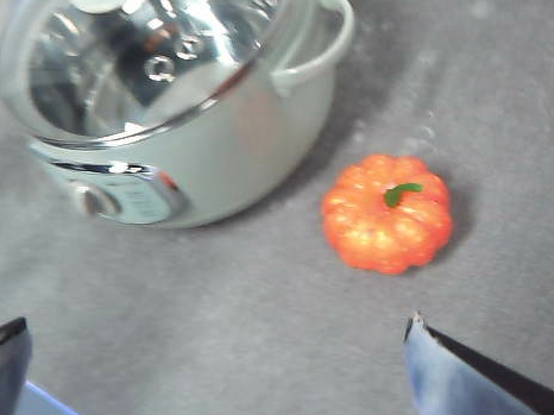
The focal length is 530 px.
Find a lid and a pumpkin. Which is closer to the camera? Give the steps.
Lid: at (145, 33), depth ≈ 48.4 cm
Pumpkin: at (385, 211), depth ≈ 34.1 cm
Comparison: 34.1 < 48.4
Closer: pumpkin
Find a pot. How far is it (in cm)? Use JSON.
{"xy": [199, 148], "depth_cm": 33.9}
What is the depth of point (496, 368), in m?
0.105
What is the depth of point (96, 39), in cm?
48.1
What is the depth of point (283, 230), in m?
0.419
